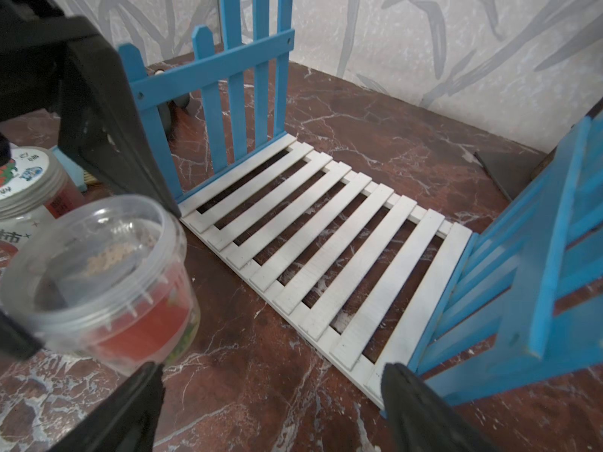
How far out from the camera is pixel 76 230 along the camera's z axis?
107 millimetres

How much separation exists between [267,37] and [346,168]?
0.577 feet

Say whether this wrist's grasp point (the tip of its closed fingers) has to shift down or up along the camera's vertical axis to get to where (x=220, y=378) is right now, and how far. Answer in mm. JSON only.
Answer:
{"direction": "down", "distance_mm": 66}

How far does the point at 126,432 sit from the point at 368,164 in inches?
15.68

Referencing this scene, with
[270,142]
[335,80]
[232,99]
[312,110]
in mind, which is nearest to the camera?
[232,99]

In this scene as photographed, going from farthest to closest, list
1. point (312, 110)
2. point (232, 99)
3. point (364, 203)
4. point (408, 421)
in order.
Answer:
point (312, 110), point (364, 203), point (232, 99), point (408, 421)

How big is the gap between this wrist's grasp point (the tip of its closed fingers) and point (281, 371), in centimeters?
13.3

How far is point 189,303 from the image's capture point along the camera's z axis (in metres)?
0.123

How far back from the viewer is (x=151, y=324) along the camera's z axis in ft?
0.327

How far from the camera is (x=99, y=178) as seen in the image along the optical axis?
0.430ft

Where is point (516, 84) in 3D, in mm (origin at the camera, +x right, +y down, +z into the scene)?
(359, -222, 478)

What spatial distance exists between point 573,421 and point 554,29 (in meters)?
0.488

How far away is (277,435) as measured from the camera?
0.607ft

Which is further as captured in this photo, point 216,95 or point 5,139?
point 216,95

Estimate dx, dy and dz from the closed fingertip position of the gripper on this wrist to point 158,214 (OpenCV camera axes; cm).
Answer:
(-5.7, -5.6, 1.8)

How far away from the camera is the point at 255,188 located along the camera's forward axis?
1.037ft

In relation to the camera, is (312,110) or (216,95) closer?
(216,95)

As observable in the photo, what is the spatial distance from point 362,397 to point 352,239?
137 millimetres

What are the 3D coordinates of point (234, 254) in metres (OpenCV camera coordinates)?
(-0.070, 0.027, 0.255)

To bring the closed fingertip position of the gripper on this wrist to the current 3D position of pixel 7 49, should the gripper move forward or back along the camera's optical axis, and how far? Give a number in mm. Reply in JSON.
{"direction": "back", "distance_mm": 19}

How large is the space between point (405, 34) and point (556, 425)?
57.8 centimetres

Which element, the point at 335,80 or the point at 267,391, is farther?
the point at 335,80

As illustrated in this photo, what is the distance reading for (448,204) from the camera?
0.367 metres

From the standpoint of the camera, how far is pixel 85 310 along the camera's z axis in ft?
0.263

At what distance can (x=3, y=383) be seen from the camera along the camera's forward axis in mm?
174

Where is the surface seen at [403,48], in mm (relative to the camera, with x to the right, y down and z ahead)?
(200, -331, 537)

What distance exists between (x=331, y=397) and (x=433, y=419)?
15.5 centimetres
